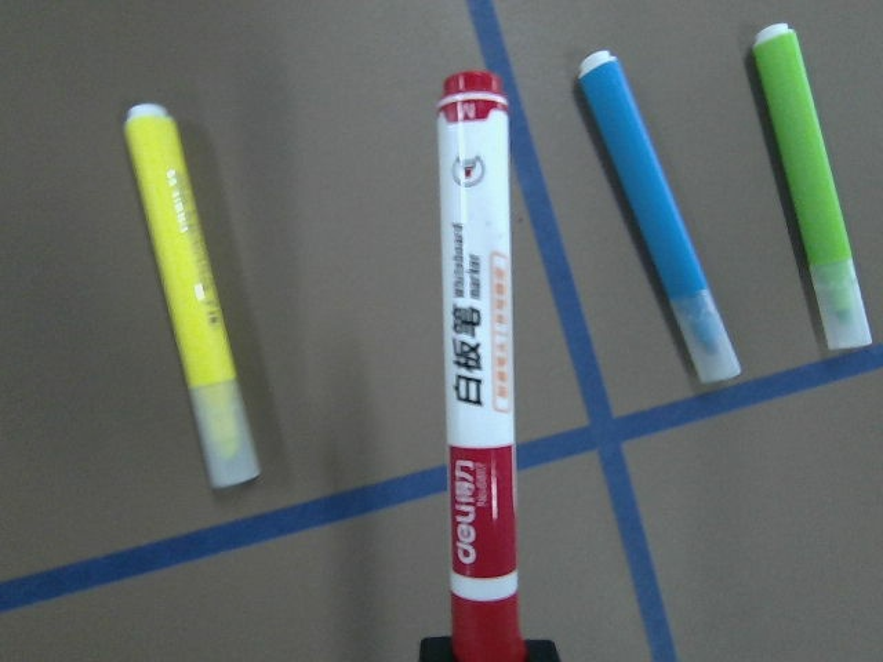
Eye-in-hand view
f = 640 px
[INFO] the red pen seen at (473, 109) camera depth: 13cm.
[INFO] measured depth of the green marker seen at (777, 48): 25cm.
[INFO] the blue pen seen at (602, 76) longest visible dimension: 13cm.
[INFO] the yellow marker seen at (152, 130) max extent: 13cm.
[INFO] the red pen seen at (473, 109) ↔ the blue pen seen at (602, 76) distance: 13cm.
